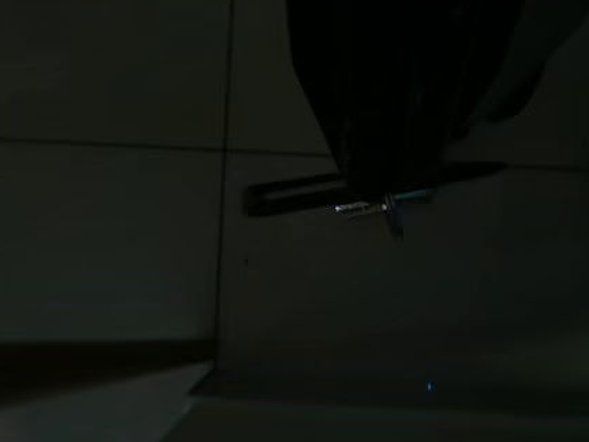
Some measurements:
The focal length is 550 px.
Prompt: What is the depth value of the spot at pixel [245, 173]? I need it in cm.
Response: Maybe 67.9 cm.

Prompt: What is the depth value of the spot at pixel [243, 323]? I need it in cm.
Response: Maybe 68.1 cm.

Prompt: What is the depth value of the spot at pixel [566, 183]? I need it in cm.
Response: Maybe 62.2 cm.

